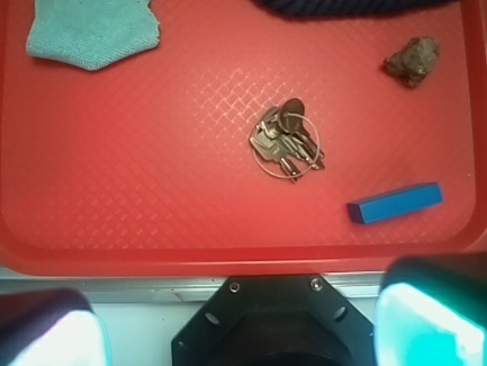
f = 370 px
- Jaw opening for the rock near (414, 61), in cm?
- 4 cm
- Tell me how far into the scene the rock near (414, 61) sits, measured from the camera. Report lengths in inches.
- 11 in
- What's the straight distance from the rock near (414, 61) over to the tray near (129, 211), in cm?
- 24 cm
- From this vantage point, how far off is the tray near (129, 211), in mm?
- 286 mm
